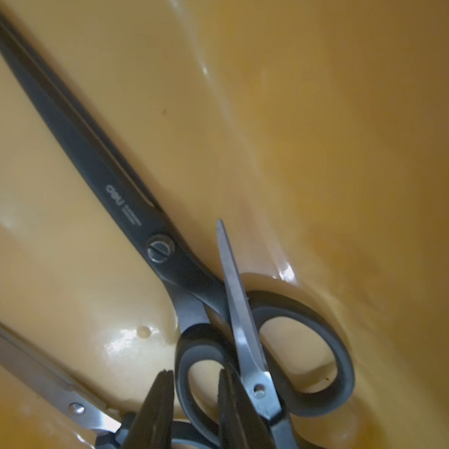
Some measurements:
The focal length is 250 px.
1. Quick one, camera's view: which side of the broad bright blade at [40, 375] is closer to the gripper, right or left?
right
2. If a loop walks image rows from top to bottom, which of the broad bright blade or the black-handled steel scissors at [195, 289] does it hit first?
the black-handled steel scissors
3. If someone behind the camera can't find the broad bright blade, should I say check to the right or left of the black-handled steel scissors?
left
